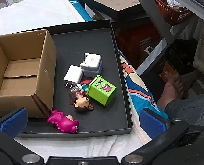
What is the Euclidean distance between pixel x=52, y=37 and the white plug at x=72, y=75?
7.5 inches.
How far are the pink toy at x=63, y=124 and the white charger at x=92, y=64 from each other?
5.9 inches.
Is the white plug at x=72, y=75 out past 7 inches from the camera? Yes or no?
Yes.
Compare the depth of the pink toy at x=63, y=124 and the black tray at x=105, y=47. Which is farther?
The black tray.
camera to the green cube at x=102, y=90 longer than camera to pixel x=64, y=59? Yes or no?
No.
